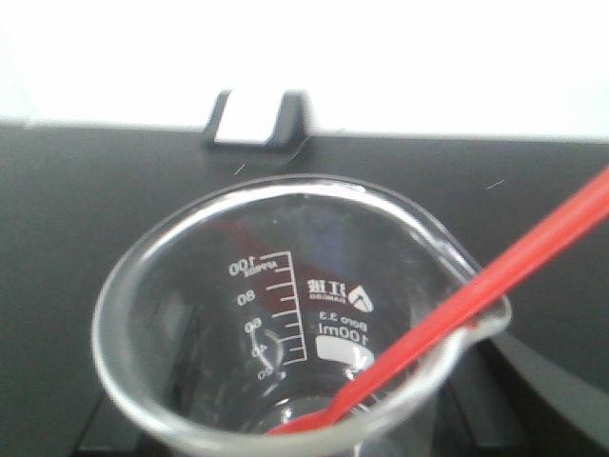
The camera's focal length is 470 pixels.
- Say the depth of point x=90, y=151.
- about 81.1 cm
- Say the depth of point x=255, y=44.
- about 69.8 cm
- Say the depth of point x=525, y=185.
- about 53.8 cm
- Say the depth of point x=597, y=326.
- about 36.6 cm
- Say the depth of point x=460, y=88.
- about 62.1 cm
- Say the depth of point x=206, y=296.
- about 12.1 cm
